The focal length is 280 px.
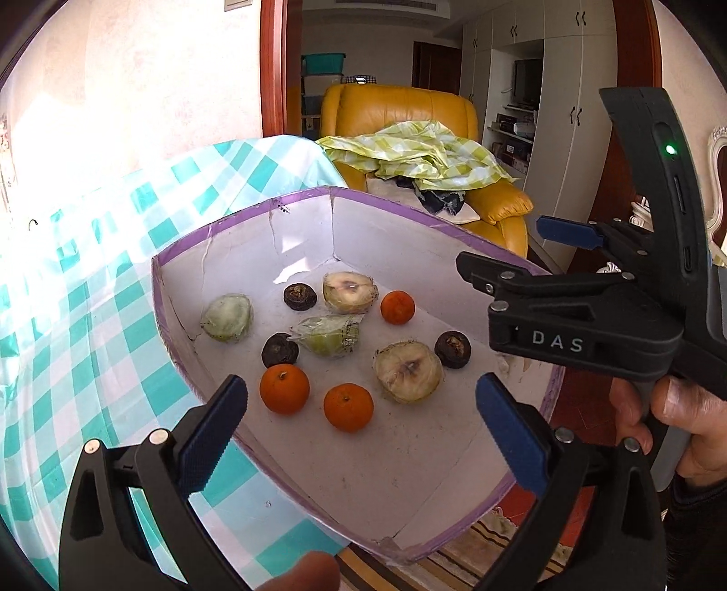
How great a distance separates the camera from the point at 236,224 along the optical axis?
0.282 m

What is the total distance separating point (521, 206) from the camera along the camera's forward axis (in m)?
0.897

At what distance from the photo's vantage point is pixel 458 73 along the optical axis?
293.0cm

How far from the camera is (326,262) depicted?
40.1 cm

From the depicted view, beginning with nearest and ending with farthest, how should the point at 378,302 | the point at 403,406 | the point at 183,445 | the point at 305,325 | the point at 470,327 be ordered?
1. the point at 183,445
2. the point at 403,406
3. the point at 305,325
4. the point at 470,327
5. the point at 378,302

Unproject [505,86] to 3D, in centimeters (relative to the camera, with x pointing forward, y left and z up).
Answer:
(203.3, -151.5, 225.7)

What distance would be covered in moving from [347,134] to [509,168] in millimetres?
1708

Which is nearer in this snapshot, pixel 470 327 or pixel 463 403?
pixel 463 403

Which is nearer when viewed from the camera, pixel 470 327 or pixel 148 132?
pixel 470 327

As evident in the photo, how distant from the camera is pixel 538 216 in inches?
68.59

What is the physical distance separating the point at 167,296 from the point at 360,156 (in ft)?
3.594

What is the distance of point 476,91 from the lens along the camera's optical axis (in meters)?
2.376

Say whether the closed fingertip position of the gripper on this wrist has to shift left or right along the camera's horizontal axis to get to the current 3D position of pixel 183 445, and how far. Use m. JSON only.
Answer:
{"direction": "left", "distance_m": 0.050}

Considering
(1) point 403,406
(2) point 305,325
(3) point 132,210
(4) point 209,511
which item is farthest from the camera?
(3) point 132,210

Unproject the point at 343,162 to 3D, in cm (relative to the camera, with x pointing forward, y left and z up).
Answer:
(111.0, 8.1, 58.8)

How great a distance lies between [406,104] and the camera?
1.119 m

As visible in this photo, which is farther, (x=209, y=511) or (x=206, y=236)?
(x=206, y=236)

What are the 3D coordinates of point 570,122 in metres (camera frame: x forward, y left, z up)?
(1.171, -1.373, 1.161)

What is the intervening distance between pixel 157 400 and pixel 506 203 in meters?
1.119

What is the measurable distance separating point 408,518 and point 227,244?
0.315 m

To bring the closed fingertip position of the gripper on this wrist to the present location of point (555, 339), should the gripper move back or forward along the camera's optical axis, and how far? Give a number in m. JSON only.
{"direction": "back", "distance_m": 0.044}

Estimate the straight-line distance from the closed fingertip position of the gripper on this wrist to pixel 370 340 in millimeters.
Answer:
168

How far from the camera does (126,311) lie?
1.025 ft

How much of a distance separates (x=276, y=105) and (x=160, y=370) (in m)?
0.708

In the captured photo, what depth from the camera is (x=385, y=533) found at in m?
0.153

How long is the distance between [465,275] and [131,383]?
0.351m

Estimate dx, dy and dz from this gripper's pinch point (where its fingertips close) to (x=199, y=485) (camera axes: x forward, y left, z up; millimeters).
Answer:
(-71, 49, -21)
